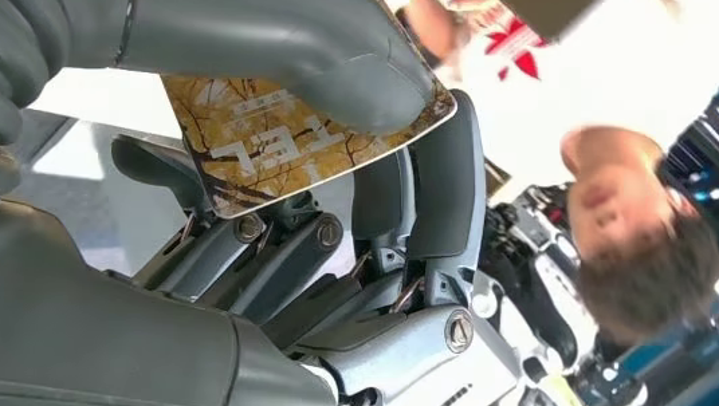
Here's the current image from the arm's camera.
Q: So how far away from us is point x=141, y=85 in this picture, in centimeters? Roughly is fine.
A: Somewhere near 50 cm.
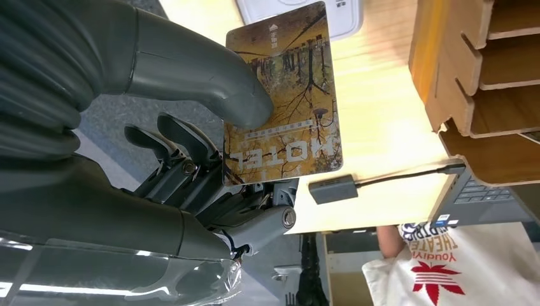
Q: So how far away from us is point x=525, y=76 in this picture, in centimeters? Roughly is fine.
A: Somewhere near 15 cm.
